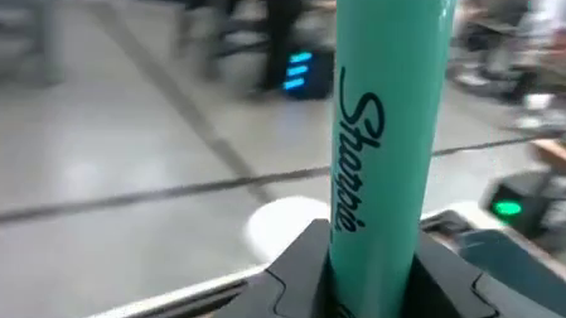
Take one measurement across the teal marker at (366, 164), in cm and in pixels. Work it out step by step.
Actual span ≈ 1.7 cm
Edges: (332, 163), (429, 166)
Apparent span = √((429 - 332)² + (166 - 163)²) = 97 px
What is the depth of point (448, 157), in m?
3.044
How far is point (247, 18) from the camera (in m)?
3.167
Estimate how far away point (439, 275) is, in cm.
7.6
